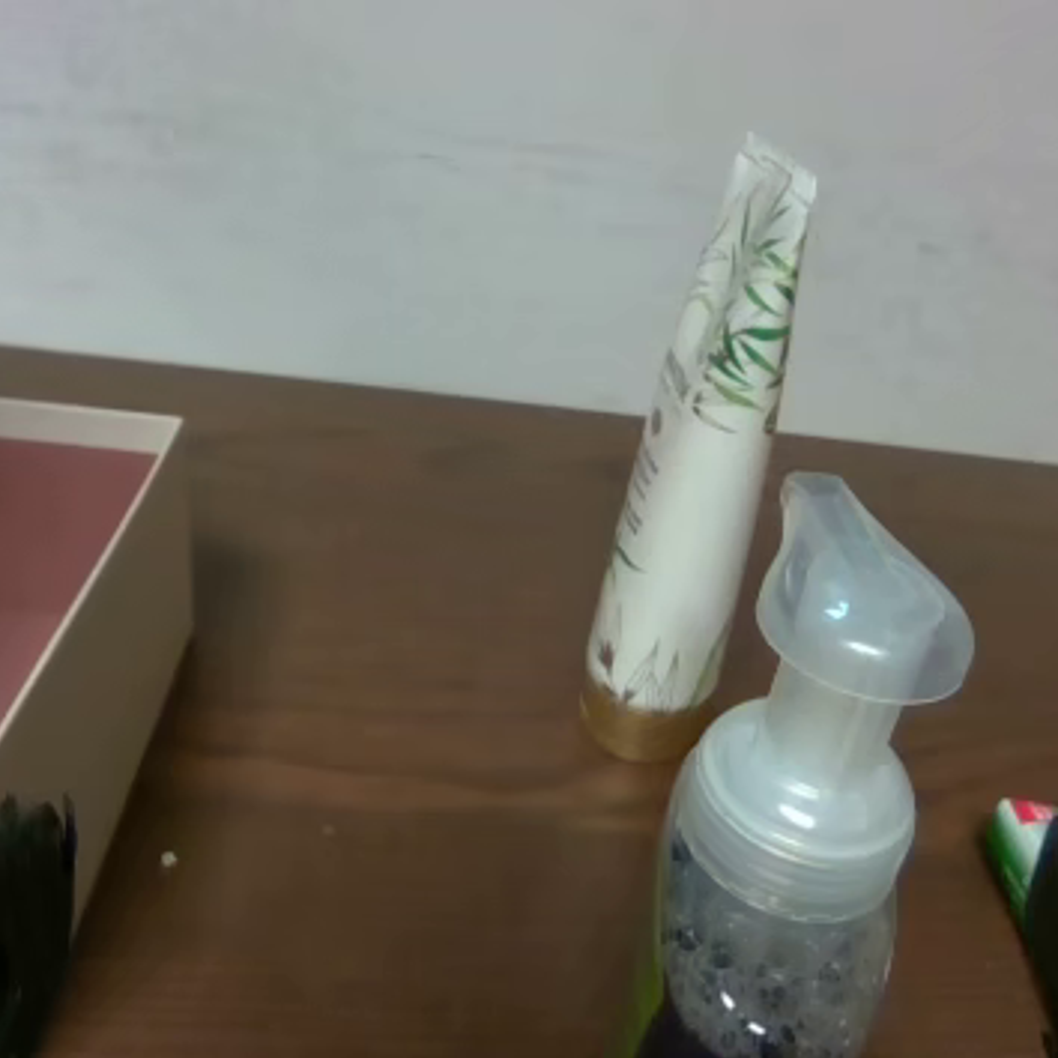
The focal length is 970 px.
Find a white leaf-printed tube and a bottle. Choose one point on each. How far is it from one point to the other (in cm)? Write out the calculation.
White leaf-printed tube: pixel (659, 638), depth: about 32.7 cm
Bottle: pixel (790, 805), depth: about 16.6 cm
Gap across the image: about 1.2 cm
Depth gap = 32.7 - 16.6 = 16.1 cm
Straight-line distance = sqrt(gap across the image^2 + depth gap^2) = sqrt(1.2^2 + 16.1^2) = 16.1 cm
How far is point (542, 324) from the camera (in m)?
0.594
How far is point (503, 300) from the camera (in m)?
0.585
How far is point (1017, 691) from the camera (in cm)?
42.5
